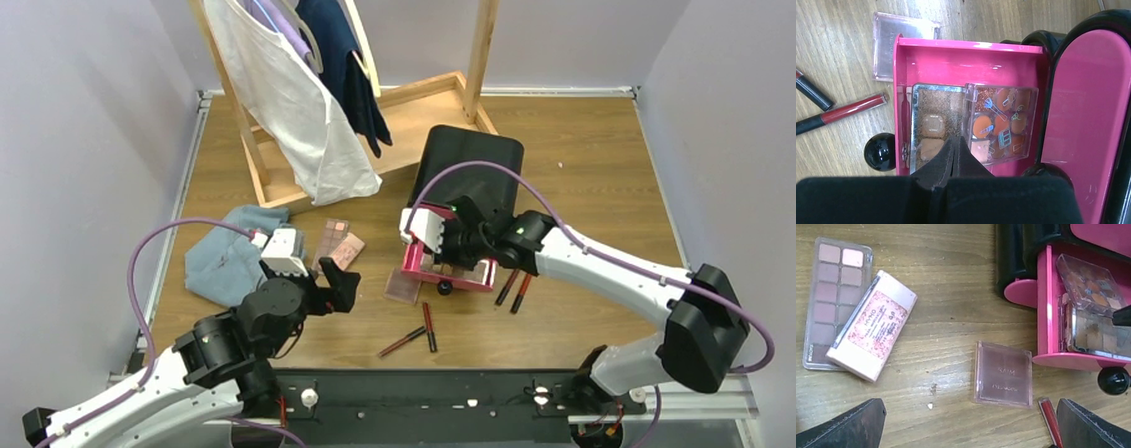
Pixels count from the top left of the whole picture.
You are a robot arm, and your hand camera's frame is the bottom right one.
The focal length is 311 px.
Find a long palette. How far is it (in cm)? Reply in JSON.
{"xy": [827, 294], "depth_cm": 28.8}
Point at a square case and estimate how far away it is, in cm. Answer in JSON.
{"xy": [1002, 372], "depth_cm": 34.0}
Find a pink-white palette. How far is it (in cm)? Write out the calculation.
Pixel: (874, 325)
Endpoints: (853, 313), (895, 340)
Apparent span = sqrt((895 - 853)^2 + (340 - 313)^2) = 50 px
Real span: about 4.4 cm
Distance from the camera = focal length * real span / apparent span = 311 * 4.4 / 50 = 27.4 cm
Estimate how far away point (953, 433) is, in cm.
30.7
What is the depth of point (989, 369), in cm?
33.4
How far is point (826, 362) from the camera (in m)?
0.272
